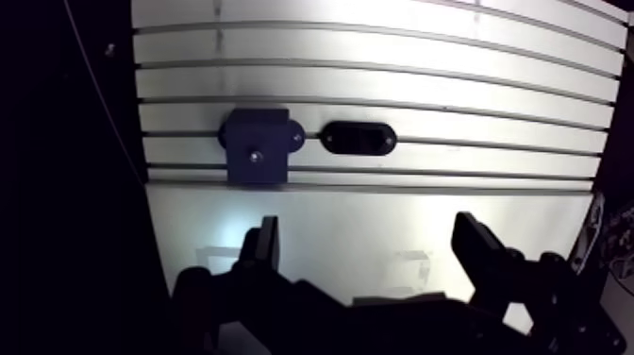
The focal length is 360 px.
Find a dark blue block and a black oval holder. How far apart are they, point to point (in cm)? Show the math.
Dark blue block: pixel (256, 147), depth ≈ 42.8 cm
Black oval holder: pixel (358, 138), depth ≈ 48.1 cm
Gap in the image plane ≈ 13.2 cm
Depth gap = 48.1 − 42.8 = 5.3 cm
Straight-line distance = √(gap in the image plane² + depth gap²) = √(13.2² + 5.3²) = 14.2 cm
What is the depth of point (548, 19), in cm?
41.0
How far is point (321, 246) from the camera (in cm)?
56.4
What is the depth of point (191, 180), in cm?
52.3
